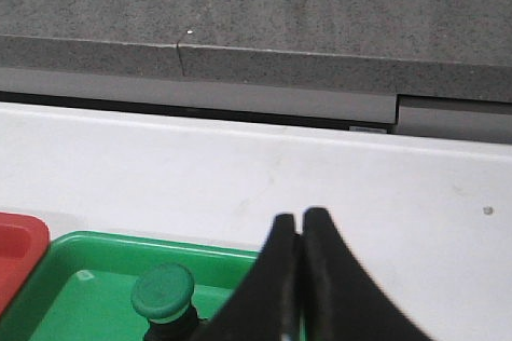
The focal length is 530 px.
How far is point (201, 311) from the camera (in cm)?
40.2
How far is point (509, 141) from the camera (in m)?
0.543
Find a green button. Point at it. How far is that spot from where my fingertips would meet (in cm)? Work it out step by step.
Where the fingertips would meet: pixel (309, 252), depth ≈ 11.7 cm
Green button: pixel (162, 294), depth ≈ 32.7 cm
Forward = object depth - fingertip depth = 32.7 - 11.7 = 21.0 cm
Right of the fingertips ≈ -8.5 cm
Down from the fingertips ≈ 8.3 cm
Distance = √(forward² + right² + down²) = √(21.0² + (-8.5)² + 8.3²) = 24.1 cm
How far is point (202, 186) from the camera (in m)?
0.513
